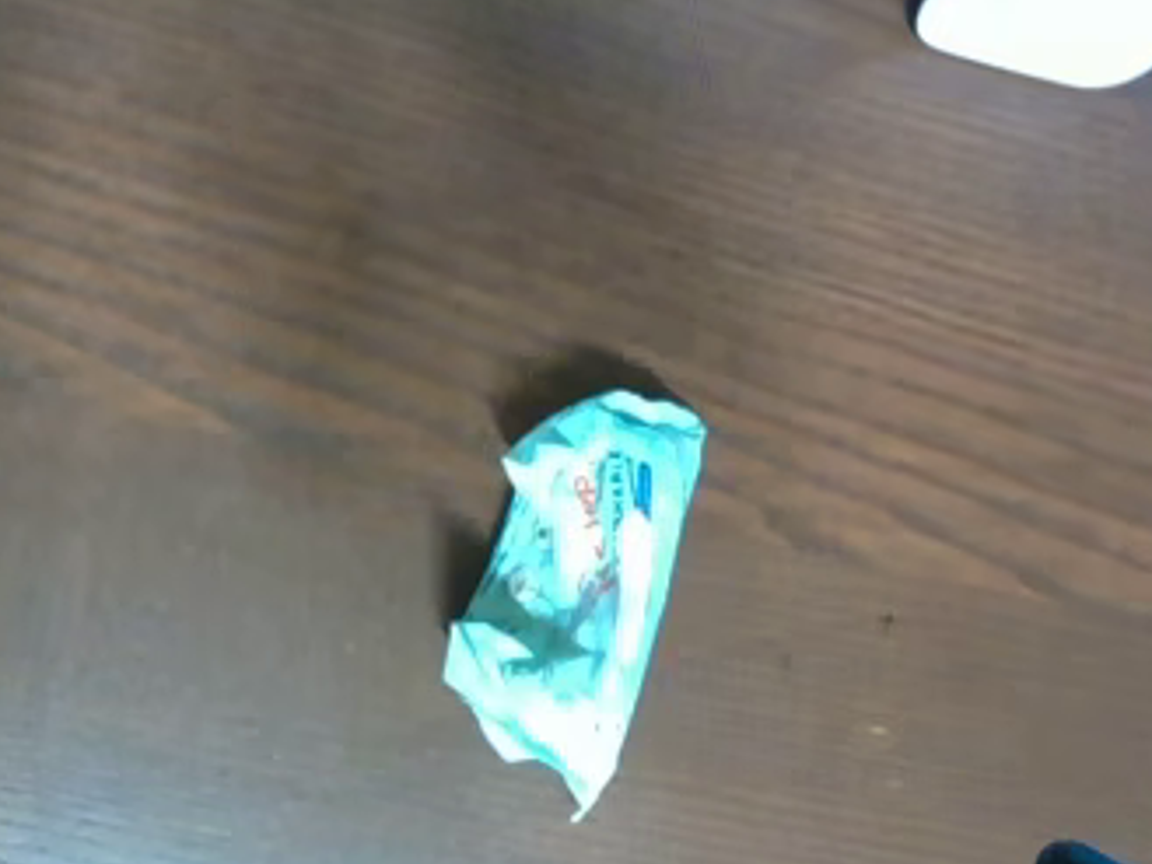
Not the length, the width: how wide is the teal packet at column 551, row 638?
[A] 7.5 centimeters
[B] 5.2 centimeters
[C] 10.7 centimeters
[D] 3.7 centimeters
Answer: [B]
How much length does the teal packet at column 551, row 638 have?
[A] 20.8 centimeters
[B] 70.3 centimeters
[C] 11.3 centimeters
[D] 38.2 centimeters
Answer: [C]
Please tell me the depth of the teal packet at column 551, row 638 as seen from the camera.
[A] 47.9 centimeters
[B] 72.3 centimeters
[C] 31.8 centimeters
[D] 21.1 centimeters
Answer: [C]
